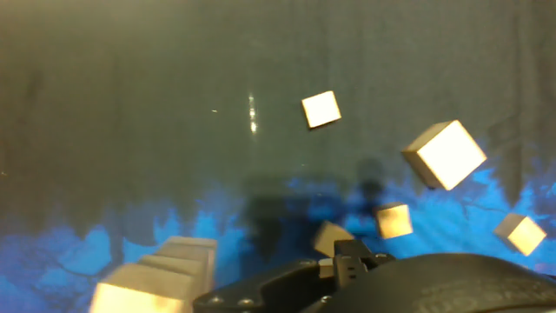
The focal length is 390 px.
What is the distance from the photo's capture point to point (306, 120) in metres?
0.429

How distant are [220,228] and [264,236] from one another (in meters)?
0.049

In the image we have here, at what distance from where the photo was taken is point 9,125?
1.349ft

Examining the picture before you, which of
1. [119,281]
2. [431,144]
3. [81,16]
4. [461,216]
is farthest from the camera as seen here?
[461,216]

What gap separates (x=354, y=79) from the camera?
16.98 inches

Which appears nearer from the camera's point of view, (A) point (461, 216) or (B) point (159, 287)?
(B) point (159, 287)

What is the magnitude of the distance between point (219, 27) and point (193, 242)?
0.746 ft

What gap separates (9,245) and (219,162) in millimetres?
236

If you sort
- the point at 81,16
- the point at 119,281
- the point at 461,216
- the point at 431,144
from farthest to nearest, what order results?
the point at 461,216 > the point at 81,16 > the point at 431,144 > the point at 119,281

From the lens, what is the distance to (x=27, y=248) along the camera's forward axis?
0.414m

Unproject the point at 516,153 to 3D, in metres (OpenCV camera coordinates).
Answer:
(0.262, -0.005, 0.443)

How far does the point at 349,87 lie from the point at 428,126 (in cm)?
9.8

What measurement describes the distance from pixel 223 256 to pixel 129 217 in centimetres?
10.8

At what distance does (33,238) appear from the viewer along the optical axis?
1.360 ft

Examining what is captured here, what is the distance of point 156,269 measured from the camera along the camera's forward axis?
28.7 cm

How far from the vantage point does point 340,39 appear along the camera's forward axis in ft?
1.409

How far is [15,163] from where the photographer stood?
0.412 m

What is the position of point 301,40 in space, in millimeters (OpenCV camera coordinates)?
(20, -128, 427)

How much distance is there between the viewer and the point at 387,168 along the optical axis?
435 mm

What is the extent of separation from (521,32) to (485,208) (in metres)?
0.201

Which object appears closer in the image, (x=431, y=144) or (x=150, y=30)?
(x=431, y=144)

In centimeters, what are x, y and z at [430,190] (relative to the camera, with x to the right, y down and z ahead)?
(16.4, 3.6, 43.8)

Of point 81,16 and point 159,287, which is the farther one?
point 81,16
